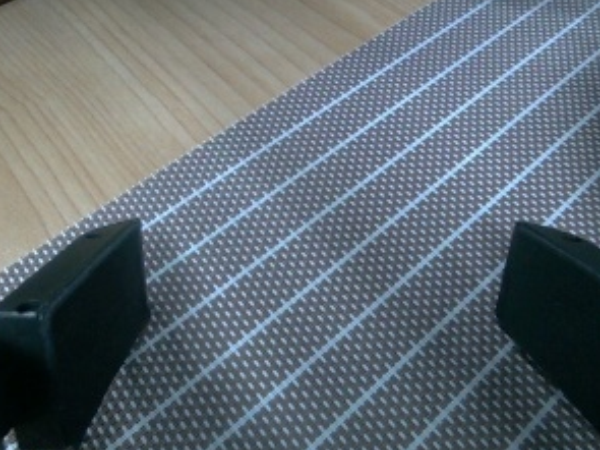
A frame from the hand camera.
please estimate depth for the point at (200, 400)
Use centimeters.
~9.1 cm
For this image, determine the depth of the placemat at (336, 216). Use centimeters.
~11.3 cm
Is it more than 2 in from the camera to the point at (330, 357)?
yes
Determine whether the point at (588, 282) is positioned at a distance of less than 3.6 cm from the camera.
no
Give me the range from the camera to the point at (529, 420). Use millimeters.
~93 mm
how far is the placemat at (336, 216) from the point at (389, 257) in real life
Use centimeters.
~1.7 cm
